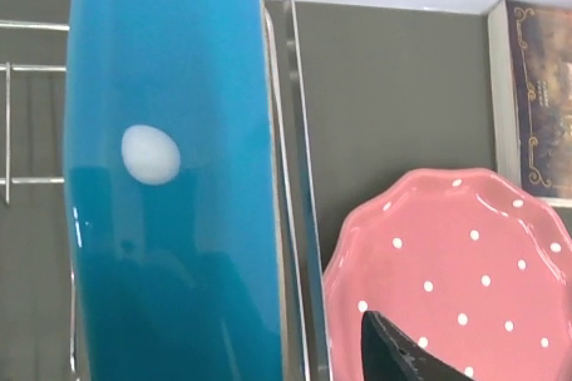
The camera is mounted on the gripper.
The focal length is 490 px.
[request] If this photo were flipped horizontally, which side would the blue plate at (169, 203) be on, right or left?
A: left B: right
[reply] B: right
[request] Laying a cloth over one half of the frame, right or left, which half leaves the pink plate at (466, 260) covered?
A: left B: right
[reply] B: right
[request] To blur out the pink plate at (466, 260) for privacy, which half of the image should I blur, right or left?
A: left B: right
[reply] B: right
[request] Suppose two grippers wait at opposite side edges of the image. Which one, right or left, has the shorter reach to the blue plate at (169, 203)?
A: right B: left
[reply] B: left
